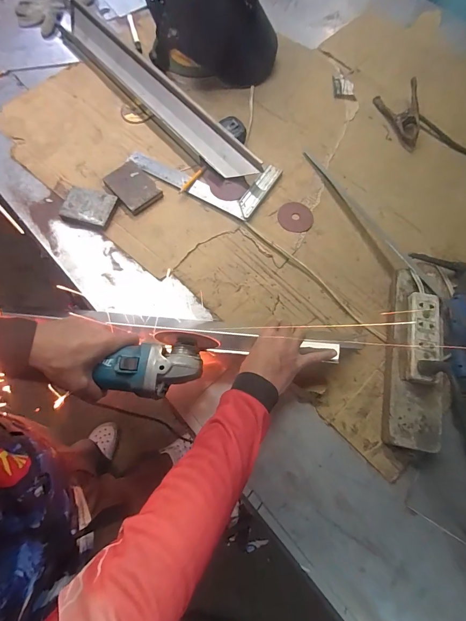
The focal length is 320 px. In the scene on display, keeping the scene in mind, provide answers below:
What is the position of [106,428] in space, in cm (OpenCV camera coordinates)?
(-48.1, 44.6, 121.6)

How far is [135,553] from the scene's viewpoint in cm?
23.4

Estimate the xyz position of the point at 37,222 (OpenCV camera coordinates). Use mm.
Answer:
(-393, -178, 646)

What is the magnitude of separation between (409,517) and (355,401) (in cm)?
17.6

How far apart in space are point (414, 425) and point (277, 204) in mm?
469

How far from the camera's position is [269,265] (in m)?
0.61

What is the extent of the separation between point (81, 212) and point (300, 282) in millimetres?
451

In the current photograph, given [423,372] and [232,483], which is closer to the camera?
[232,483]

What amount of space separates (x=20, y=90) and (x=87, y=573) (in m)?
0.99

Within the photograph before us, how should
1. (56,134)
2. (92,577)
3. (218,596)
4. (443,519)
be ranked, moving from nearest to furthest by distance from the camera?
(92,577) < (443,519) < (56,134) < (218,596)

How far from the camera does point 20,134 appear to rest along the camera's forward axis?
718 millimetres

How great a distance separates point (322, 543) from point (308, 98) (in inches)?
34.77

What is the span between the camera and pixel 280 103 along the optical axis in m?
0.75

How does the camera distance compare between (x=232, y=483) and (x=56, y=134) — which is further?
(x=56, y=134)

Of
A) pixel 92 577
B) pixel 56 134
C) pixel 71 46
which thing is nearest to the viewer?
pixel 92 577

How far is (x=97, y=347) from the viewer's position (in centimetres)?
41.2

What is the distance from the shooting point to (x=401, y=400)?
1.643 feet

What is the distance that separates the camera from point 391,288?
1.965 feet

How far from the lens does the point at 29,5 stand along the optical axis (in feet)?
2.84

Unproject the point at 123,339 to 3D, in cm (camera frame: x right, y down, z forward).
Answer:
(-14.8, 4.0, 43.5)

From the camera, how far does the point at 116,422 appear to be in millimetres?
1241

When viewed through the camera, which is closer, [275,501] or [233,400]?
[233,400]

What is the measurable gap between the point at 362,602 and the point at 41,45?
4.326ft
